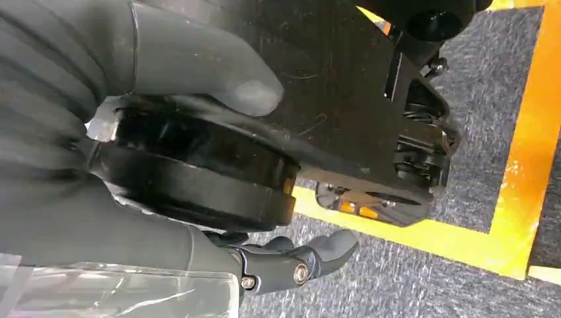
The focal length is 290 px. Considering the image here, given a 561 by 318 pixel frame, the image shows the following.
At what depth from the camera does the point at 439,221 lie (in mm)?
685

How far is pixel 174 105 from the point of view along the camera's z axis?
0.140 m

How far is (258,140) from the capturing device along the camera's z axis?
0.523 feet

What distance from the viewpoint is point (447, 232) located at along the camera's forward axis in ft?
2.200

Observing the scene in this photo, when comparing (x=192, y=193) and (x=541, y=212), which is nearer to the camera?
(x=192, y=193)

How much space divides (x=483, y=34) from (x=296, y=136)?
84.1 cm

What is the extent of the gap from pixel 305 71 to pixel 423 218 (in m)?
0.657

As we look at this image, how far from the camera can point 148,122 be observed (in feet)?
0.485

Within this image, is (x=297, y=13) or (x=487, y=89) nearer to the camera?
(x=297, y=13)

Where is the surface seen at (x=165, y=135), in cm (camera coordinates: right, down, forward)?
(-5.9, -1.3, 14.7)

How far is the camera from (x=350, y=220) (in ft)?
2.577

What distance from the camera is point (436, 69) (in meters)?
0.425

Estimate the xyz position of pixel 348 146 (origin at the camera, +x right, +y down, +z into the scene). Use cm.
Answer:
(4.5, -1.0, 19.1)

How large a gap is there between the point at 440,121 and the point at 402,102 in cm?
6.1

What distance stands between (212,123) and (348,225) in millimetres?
702

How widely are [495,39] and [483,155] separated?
309mm

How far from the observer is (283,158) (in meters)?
0.177

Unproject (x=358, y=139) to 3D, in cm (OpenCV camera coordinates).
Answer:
(5.3, -1.5, 19.7)

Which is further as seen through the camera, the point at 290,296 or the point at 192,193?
the point at 290,296

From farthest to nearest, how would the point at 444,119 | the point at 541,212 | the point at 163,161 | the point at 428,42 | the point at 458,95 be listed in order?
the point at 458,95
the point at 541,212
the point at 428,42
the point at 444,119
the point at 163,161

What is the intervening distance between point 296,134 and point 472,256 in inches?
26.43

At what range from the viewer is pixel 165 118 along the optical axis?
14.7cm

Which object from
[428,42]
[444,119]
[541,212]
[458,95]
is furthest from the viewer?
[458,95]
